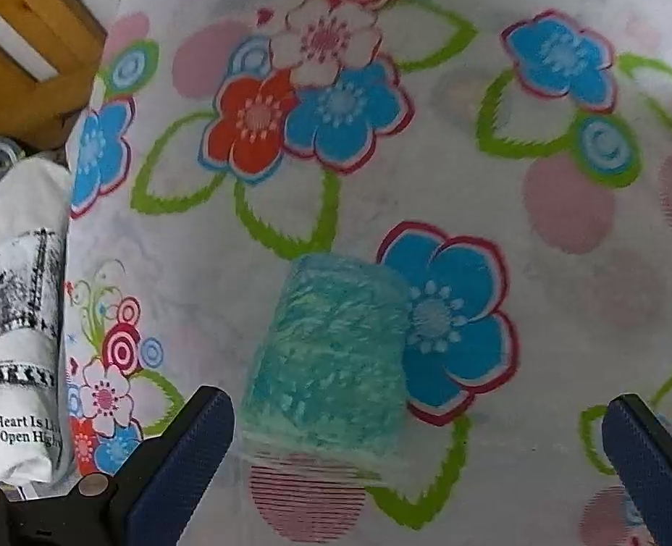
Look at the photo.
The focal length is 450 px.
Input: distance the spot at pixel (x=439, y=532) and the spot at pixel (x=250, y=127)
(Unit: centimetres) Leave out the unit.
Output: 23.9
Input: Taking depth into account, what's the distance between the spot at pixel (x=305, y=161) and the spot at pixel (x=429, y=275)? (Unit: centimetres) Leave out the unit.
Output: 9.0
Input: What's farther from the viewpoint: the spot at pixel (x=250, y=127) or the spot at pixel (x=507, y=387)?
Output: spot at pixel (x=250, y=127)
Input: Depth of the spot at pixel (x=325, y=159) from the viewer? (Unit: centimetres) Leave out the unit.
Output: 23.3
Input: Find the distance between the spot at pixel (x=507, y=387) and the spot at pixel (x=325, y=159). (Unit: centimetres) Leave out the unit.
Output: 14.9
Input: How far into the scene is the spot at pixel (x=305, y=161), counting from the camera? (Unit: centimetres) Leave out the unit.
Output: 23.5
